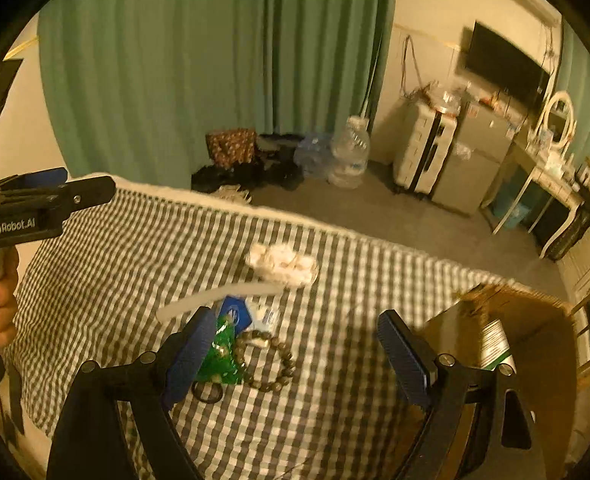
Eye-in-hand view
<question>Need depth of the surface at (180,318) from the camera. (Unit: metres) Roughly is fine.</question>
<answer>0.26</answer>
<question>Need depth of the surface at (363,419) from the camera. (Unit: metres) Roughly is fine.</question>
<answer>0.20</answer>
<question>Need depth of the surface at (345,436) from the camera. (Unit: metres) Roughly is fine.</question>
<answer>0.19</answer>
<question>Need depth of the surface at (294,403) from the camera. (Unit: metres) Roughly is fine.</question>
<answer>0.22</answer>
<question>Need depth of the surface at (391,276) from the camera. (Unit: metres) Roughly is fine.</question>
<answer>0.31</answer>
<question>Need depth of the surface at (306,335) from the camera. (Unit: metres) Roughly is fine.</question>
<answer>0.27</answer>
